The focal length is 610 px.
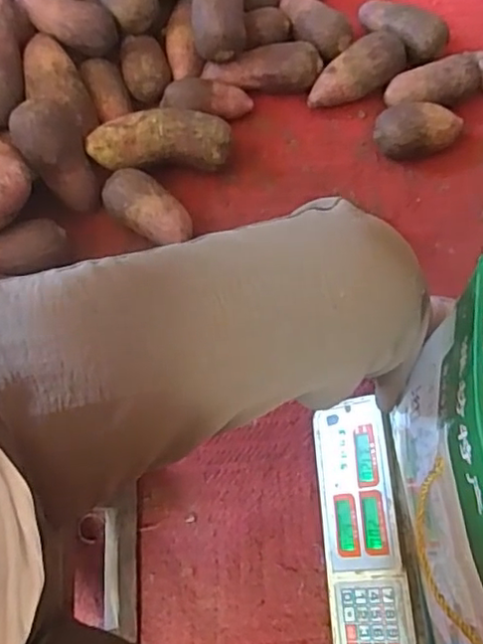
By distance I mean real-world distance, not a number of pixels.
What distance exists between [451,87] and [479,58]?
0.227 ft

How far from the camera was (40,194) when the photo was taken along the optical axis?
0.817m

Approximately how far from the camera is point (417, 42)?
2.889ft

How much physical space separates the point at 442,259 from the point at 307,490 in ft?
1.199

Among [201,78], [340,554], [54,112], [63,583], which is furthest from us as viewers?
[201,78]

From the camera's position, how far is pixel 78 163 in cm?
78.3

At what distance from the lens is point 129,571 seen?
691 mm

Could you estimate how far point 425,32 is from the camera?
0.877 meters

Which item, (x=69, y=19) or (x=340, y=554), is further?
(x=69, y=19)

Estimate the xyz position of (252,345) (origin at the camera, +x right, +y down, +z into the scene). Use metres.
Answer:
(0.007, 0.013, 0.348)

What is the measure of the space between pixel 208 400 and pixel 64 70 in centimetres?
62.4

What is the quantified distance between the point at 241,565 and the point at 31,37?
29.23 inches

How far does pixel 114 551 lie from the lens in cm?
70.2

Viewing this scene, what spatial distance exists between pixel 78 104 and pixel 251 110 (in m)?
0.252

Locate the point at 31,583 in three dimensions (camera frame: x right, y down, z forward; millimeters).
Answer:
(-114, 142, 337)

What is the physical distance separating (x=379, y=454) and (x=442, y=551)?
0.730 ft

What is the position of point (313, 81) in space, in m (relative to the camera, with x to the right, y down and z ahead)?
(0.105, -0.350, 0.879)

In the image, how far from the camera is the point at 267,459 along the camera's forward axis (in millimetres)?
742

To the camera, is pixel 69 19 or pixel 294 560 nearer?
pixel 294 560

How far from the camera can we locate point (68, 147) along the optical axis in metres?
0.764

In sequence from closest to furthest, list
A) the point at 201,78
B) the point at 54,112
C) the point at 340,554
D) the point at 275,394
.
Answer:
1. the point at 275,394
2. the point at 340,554
3. the point at 54,112
4. the point at 201,78

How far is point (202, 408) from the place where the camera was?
0.372 meters
